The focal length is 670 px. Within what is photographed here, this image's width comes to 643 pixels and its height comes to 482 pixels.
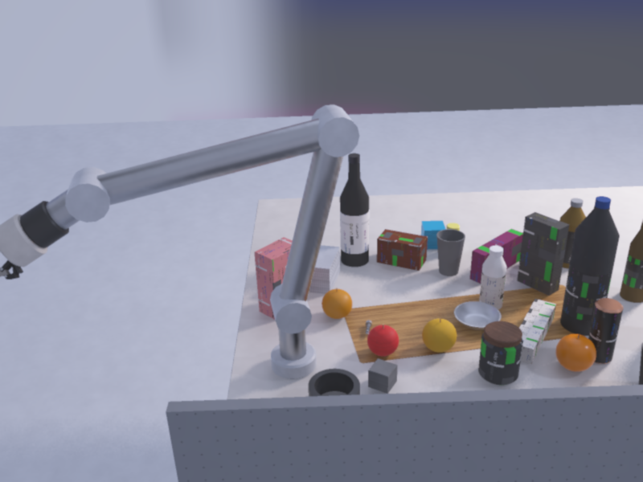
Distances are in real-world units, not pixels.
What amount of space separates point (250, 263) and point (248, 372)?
46.7cm

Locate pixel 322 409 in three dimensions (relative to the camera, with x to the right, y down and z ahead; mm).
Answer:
(2, 217, 860)

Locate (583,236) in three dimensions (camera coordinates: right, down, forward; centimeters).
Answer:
(54.4, -0.9, 138.9)

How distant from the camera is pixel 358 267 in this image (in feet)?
5.83

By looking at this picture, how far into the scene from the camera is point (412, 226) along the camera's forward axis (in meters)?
1.98

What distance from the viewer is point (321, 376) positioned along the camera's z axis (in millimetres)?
1309

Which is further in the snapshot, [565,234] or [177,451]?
[565,234]

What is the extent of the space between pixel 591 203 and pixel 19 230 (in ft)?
5.43

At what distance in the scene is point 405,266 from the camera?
5.772 feet

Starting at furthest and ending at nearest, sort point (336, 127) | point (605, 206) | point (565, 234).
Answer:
point (565, 234) → point (605, 206) → point (336, 127)

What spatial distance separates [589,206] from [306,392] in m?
1.20

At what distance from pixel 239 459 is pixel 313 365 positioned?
50.0cm

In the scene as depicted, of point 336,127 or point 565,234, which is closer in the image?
point 336,127

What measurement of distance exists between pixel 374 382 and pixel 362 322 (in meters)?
0.24

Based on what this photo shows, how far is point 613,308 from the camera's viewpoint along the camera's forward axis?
4.378 feet

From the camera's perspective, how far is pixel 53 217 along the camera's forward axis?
45.18 inches

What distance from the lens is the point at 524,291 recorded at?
164.6 centimetres

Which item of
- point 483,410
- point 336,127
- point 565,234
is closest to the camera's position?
point 483,410

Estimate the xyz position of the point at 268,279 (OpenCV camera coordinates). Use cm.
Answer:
(-12.2, 8.7, 152.6)

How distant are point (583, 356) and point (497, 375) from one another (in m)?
0.17

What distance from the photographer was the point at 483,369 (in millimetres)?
1343

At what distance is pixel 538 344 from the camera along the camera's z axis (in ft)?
4.63
